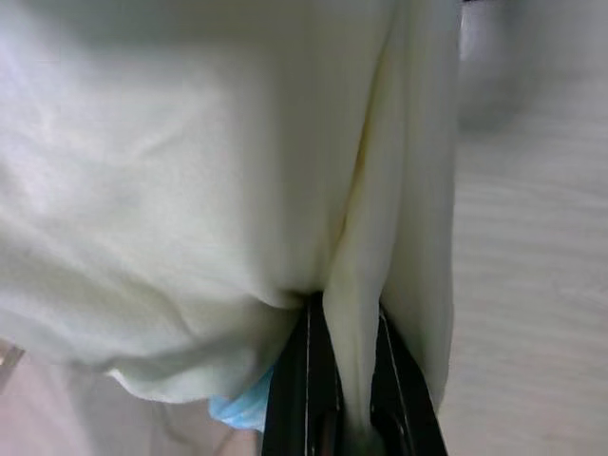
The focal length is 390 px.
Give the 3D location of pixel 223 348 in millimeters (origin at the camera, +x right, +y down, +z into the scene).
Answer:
(-19, 28, 90)

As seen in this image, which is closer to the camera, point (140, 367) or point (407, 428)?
point (407, 428)

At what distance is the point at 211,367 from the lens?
90 millimetres

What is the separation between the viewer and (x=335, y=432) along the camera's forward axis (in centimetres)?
6.6

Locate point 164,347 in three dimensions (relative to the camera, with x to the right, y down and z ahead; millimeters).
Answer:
(-33, 28, 90)

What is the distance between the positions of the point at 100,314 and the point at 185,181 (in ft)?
0.151

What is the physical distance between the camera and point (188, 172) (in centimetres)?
6.7

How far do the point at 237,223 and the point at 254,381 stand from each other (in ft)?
0.132

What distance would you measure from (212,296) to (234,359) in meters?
0.016

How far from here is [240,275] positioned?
7.7 centimetres

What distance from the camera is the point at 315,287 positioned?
0.080 m

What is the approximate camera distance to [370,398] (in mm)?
68

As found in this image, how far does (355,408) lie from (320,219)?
0.034 m

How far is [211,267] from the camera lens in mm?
78

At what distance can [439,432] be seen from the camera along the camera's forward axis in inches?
2.68

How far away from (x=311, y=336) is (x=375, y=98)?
0.048 m

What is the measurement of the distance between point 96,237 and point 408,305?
0.069 meters

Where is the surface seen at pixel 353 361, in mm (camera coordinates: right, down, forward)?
(8, 24, 70)

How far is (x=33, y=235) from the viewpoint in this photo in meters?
0.082
